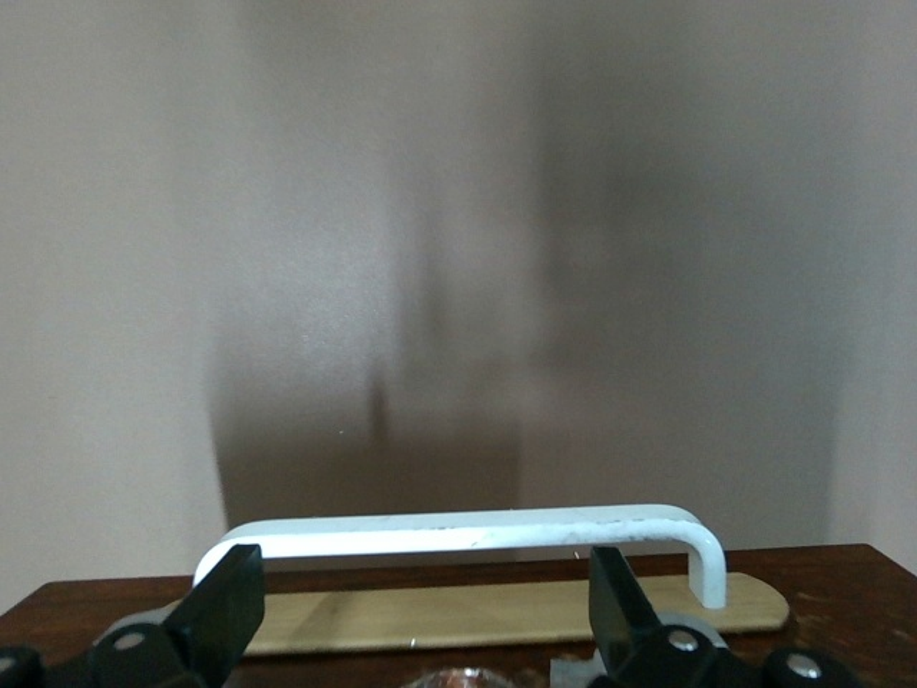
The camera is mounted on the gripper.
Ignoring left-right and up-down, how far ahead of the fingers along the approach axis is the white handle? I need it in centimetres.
2.0cm

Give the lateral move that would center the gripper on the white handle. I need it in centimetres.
1.0cm right

